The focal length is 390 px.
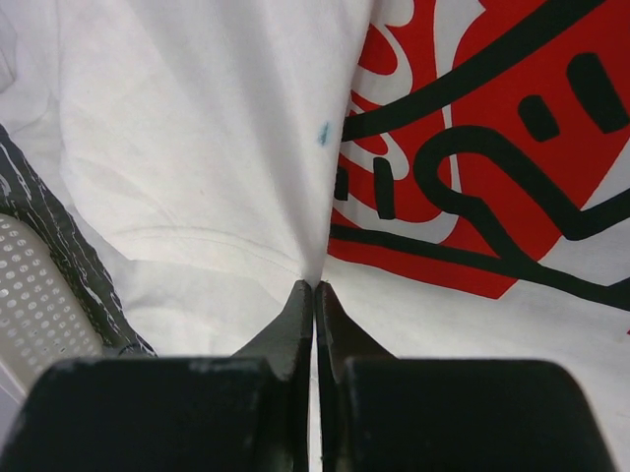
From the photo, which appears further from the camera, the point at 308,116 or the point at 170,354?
the point at 170,354

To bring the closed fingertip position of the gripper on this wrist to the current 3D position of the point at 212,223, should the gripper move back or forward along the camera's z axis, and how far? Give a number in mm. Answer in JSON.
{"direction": "forward", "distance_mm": 46}

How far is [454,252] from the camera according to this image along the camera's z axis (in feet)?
0.419

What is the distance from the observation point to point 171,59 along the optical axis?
156mm

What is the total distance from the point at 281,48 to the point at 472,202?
78 millimetres

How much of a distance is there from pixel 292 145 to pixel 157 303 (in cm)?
19.6

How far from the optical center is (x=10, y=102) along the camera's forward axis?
251 mm

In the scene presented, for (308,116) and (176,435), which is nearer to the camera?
(176,435)

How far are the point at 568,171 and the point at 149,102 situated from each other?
169 mm

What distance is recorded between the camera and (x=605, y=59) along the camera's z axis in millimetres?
84

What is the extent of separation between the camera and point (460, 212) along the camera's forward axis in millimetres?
120

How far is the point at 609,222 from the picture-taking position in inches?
3.87

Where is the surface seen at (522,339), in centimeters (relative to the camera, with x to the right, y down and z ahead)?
(6.9, 3.4, 12.9)

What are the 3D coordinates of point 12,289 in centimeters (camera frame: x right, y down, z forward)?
(-27.9, 4.5, 34.7)

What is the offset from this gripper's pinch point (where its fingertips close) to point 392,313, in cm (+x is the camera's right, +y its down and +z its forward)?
(3.2, 1.0, 0.8)

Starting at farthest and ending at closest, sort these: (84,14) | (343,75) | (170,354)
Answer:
(170,354) → (84,14) → (343,75)

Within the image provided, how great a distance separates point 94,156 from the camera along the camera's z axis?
219 millimetres

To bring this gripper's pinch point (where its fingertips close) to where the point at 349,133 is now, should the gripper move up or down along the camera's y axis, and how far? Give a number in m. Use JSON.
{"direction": "up", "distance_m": 0.055}

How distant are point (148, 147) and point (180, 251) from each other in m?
0.062

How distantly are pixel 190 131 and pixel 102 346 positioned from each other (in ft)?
1.234

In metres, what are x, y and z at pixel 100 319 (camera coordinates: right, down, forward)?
(-0.232, 0.084, 0.407)

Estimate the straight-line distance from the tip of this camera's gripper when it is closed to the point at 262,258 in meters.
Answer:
0.048

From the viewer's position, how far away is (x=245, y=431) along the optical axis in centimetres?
3.2

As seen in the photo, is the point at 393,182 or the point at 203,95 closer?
the point at 393,182

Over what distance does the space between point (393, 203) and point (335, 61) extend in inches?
1.92

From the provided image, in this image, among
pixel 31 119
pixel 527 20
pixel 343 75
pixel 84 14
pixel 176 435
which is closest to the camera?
pixel 176 435

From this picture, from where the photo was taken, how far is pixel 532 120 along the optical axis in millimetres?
97
